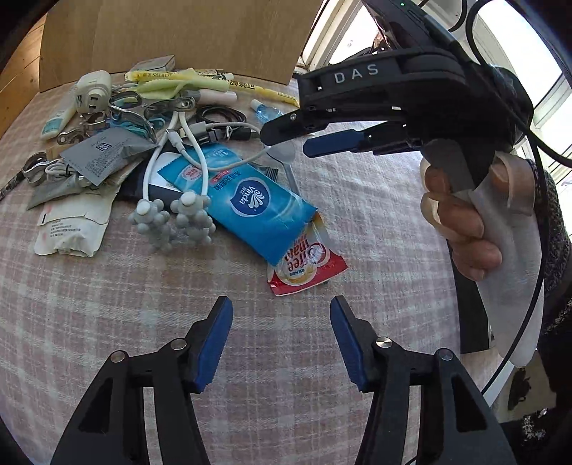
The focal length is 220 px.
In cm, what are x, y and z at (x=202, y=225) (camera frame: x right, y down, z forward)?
(-4.7, -1.0, 12.3)

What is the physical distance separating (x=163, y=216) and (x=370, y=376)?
12.2cm

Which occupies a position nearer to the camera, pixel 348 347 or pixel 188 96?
pixel 348 347

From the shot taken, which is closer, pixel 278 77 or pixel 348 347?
pixel 348 347

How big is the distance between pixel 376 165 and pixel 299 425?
1.052 ft

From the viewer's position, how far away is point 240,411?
115 mm

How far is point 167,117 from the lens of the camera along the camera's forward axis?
0.177 metres

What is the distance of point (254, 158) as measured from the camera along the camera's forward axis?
0.183 metres

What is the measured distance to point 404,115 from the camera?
0.285ft

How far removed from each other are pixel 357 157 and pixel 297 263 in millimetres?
190

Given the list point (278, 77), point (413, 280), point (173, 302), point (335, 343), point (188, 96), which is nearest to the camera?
point (173, 302)

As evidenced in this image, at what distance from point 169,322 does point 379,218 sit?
0.231 m

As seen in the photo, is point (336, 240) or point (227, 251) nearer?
point (227, 251)

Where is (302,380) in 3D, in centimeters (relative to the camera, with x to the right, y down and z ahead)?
(1.5, 10.1, 13.8)

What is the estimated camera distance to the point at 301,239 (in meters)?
0.179

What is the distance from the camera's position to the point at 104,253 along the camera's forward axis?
12.5cm

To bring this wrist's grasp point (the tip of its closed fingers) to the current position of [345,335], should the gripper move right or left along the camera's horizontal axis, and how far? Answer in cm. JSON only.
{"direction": "right", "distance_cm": 2.8}

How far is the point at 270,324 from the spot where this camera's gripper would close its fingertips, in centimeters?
3.1

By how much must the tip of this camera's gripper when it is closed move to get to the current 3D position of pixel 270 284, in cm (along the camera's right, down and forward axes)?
(-0.8, -0.4, 3.0)

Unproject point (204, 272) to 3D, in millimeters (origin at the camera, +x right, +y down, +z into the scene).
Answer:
(-56, 21, 149)

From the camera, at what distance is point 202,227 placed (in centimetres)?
12.5

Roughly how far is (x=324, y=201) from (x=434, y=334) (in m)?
0.204

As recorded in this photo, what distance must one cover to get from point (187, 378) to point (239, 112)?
10.29 inches

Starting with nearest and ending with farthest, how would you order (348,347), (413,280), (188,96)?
(348,347) < (188,96) < (413,280)

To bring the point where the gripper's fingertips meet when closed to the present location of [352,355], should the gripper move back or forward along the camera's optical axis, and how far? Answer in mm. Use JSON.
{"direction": "back", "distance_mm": 54}

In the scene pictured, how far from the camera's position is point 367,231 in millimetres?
219

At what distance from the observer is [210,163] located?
0.168 meters
